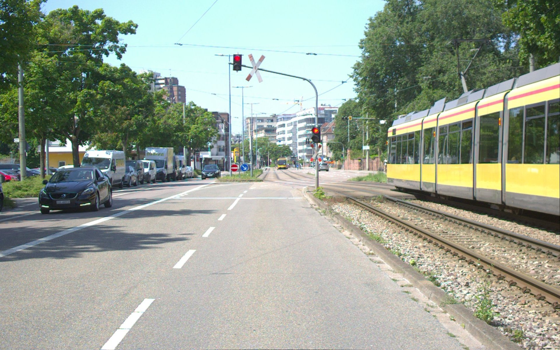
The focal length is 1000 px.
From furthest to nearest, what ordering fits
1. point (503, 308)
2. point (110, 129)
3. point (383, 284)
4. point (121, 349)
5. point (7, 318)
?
point (110, 129)
point (383, 284)
point (503, 308)
point (7, 318)
point (121, 349)

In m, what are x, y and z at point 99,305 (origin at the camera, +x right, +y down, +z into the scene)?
(-1.87, 1.39, 10.49)

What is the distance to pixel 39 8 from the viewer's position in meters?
36.0

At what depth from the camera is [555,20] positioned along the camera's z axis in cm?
3634

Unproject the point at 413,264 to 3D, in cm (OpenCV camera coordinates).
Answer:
(192, 131, 1418)

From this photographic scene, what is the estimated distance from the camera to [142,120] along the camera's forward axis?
259ft

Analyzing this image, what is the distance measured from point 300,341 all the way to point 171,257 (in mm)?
7524

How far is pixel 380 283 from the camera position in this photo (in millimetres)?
12240

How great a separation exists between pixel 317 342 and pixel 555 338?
2.03m

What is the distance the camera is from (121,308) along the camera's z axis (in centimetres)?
1025

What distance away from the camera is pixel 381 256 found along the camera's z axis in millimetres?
16133

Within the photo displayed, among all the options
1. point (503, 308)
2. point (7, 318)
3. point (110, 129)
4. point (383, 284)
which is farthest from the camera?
point (110, 129)

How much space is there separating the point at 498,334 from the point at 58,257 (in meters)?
9.15

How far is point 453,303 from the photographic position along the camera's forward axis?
996 cm

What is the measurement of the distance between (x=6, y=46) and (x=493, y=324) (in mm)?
30576

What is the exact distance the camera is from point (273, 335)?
858 centimetres

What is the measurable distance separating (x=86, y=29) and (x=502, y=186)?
126 feet

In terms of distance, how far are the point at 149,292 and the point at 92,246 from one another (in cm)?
659

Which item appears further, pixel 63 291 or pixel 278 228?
pixel 278 228

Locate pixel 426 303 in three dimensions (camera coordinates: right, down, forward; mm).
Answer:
(1598, 1408, 10754)

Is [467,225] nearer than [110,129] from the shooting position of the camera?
Yes

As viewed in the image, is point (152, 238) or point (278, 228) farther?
point (278, 228)

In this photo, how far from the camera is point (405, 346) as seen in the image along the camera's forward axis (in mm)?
8076
